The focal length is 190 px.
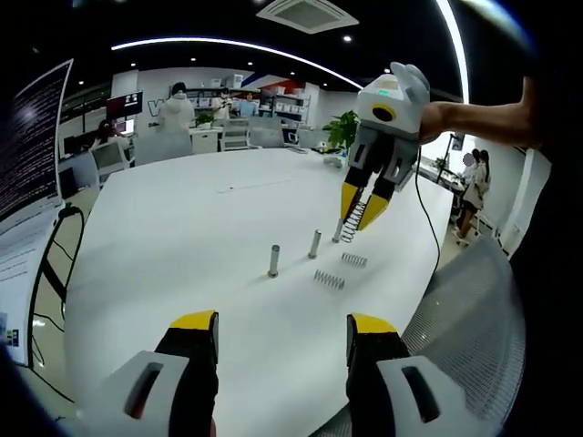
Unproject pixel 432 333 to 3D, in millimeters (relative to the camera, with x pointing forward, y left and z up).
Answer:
(229, -259, -190)

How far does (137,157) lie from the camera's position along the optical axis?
0.850m

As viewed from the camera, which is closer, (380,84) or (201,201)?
(380,84)

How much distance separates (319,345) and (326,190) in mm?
556

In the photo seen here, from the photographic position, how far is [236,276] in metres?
0.296

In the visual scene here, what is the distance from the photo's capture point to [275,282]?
0.296m

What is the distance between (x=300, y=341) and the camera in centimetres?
21.3

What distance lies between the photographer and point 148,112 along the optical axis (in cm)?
369.7

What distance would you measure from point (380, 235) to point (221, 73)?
6.281m

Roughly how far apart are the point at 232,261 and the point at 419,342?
1.193 feet

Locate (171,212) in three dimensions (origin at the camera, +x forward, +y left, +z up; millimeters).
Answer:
(432, 296, 38)

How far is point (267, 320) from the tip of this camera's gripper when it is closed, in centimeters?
14.1

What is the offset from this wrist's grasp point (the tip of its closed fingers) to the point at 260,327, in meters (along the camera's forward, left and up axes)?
(0.110, 0.037, -0.072)

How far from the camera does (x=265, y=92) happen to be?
11.523 ft

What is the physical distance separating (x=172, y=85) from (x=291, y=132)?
4.040 metres

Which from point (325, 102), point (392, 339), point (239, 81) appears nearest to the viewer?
point (392, 339)

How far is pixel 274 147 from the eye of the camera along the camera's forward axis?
2.249m

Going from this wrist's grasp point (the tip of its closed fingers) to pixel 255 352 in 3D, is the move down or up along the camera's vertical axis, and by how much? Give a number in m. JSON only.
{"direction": "down", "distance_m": 0.092}

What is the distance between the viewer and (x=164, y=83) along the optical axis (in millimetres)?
3454

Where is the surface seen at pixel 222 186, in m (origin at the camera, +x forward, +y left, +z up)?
(0.609, 0.214, 0.137)

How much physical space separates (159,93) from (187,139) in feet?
16.068

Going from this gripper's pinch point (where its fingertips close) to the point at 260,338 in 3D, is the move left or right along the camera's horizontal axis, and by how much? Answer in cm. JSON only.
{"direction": "left", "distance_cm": 3.7}

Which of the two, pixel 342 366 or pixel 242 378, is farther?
pixel 342 366

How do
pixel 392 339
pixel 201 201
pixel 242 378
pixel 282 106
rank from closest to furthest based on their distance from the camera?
pixel 392 339, pixel 242 378, pixel 201 201, pixel 282 106

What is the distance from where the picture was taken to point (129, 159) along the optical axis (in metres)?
1.680

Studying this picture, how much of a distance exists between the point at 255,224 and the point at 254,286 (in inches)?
7.06

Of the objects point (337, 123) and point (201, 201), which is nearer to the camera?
point (201, 201)
